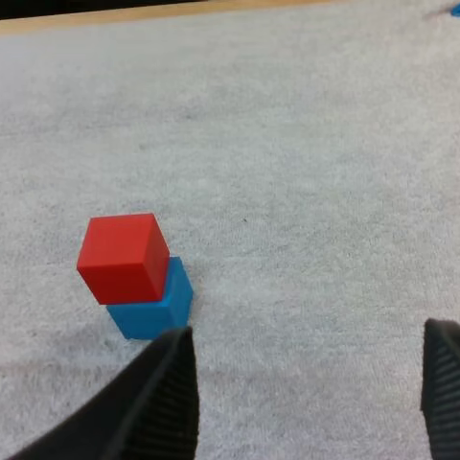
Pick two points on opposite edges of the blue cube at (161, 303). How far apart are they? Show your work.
True size ≈ 5.2 cm
Endpoints: (122, 334), (189, 282)
Apparent size = sqrt((189 - 122)^2 + (334 - 282)^2) = 85 px
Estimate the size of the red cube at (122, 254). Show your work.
True size ≈ 5.0 cm
Endpoints: (120, 215), (125, 302)
Apparent size = sqrt((125 - 120)^2 + (302 - 215)^2) = 87 px
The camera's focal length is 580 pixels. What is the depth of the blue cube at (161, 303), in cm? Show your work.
Depth = focal length * true size / apparent size = 580 * 5.2 / 85 = 35.5 cm
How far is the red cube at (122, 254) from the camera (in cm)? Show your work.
Depth = focal length * true size / apparent size = 580 * 5.0 / 87 = 33.3 cm
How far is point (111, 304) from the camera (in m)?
0.341
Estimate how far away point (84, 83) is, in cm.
59.0
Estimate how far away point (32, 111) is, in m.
0.567
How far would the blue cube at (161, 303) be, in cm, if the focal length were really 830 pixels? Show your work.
Depth = focal length * true size / apparent size = 830 * 5.2 / 85 = 50.8 cm
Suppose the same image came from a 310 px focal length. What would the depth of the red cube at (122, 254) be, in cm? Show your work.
Depth = focal length * true size / apparent size = 310 * 5.0 / 87 = 17.8 cm
